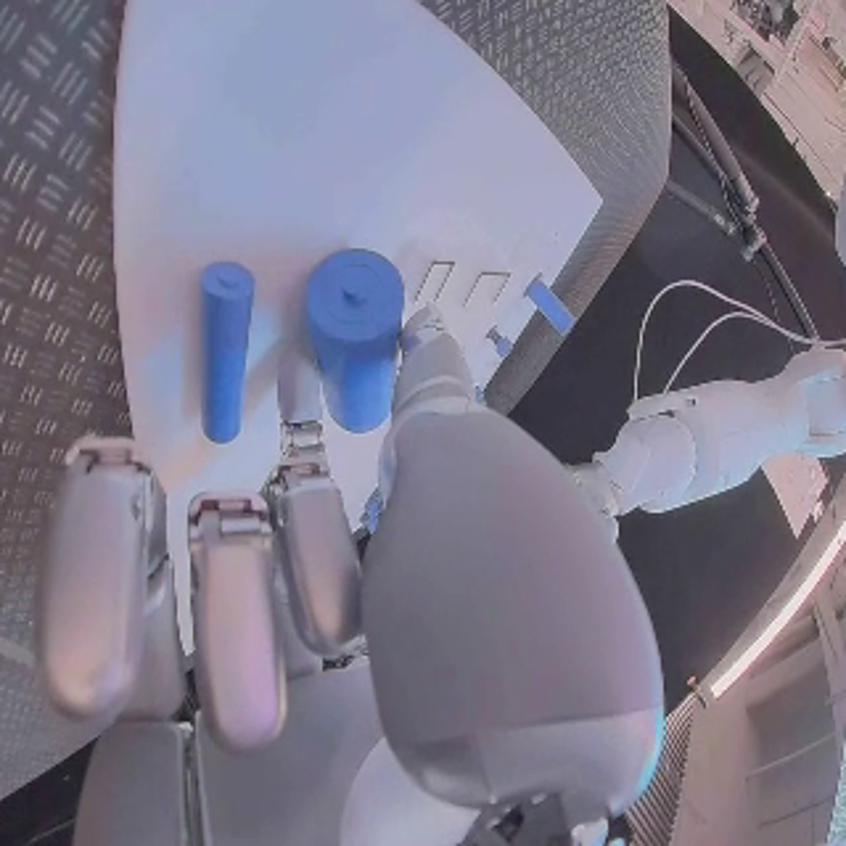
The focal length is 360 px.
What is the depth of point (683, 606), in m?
0.82
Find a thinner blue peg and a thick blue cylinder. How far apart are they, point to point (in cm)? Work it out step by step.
Thinner blue peg: at (226, 350), depth ≈ 9.1 cm
Thick blue cylinder: at (355, 334), depth ≈ 11.1 cm
Offset across the image ≈ 3.5 cm
Depth offset = 11.1 − 9.1 = 2.0 cm
Distance = √(offset across the image² + depth offset²) = √(3.5² + 2.0²) = 4.0 cm
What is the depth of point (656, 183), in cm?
38.9
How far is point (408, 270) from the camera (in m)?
0.15
